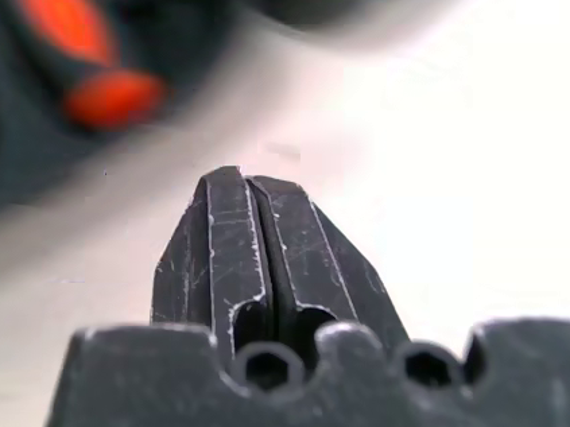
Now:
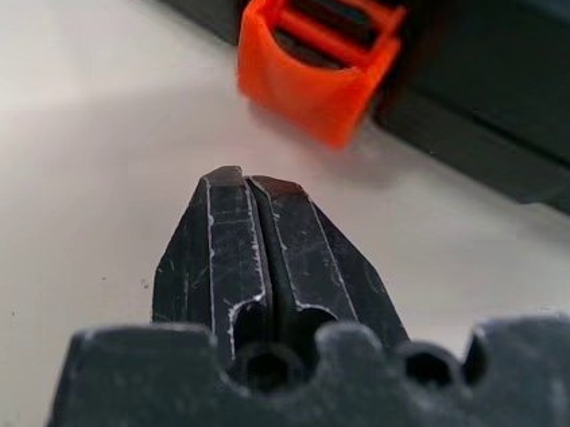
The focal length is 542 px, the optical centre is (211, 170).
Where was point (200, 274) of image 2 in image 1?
on the gripper
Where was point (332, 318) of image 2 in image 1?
on the gripper
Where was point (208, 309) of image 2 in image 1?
on the gripper
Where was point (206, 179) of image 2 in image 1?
on the gripper
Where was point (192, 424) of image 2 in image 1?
on the gripper
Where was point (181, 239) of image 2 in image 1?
on the gripper
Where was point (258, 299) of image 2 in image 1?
on the gripper
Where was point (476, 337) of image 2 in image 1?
on the gripper
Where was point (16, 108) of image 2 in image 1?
out of view
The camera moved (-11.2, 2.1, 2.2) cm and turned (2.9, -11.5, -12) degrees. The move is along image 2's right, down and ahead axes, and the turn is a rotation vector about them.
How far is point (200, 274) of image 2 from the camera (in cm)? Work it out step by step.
Match in image 1: it moves with the camera, so can't triangulate
Depth ≈ 6.5 cm
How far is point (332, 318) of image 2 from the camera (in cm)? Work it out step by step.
Match in image 1: it moves with the camera, so can't triangulate
Depth ≈ 6.1 cm
